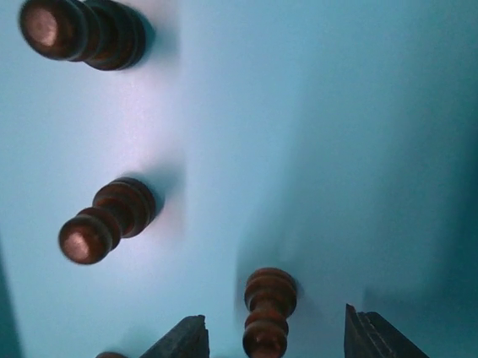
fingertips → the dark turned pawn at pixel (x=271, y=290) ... 12 millimetres
